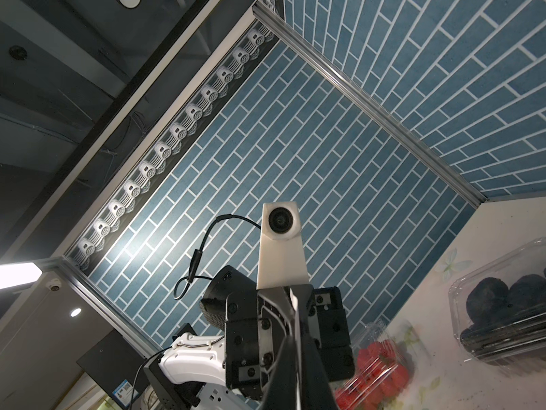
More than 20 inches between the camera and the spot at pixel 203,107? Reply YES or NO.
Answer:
YES
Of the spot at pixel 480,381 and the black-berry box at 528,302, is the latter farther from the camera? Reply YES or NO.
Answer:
NO
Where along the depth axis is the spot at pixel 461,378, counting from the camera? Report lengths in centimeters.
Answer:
38.0 centimeters
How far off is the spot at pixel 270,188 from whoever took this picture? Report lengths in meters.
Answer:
0.763 meters
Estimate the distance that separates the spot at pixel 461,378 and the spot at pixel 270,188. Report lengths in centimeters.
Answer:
61.8 centimeters
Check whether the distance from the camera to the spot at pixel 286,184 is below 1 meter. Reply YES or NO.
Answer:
YES
